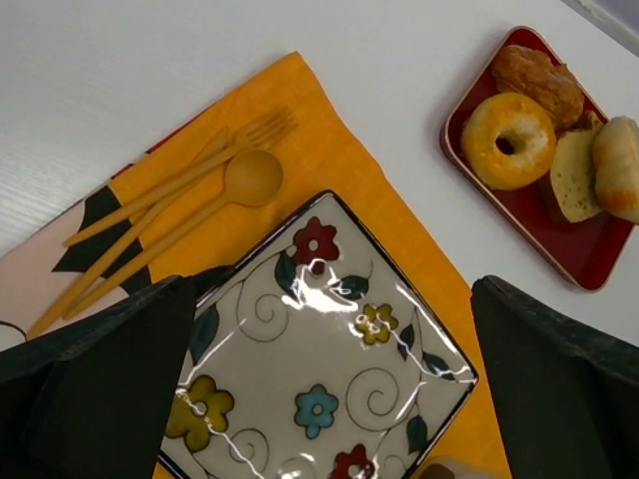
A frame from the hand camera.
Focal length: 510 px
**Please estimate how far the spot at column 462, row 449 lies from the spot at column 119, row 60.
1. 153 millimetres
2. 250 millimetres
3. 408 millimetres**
3

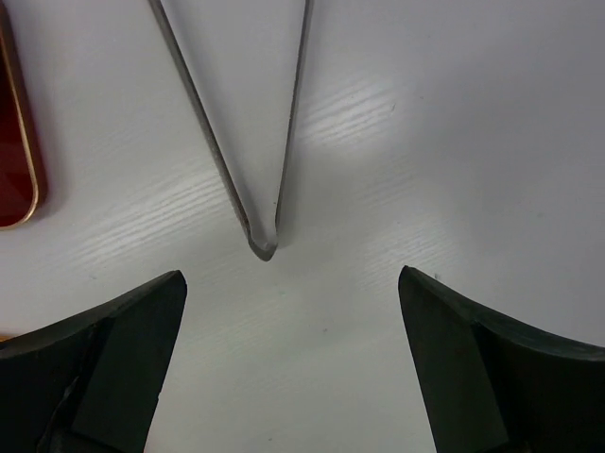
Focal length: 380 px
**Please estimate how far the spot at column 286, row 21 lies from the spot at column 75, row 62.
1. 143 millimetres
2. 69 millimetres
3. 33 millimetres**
1

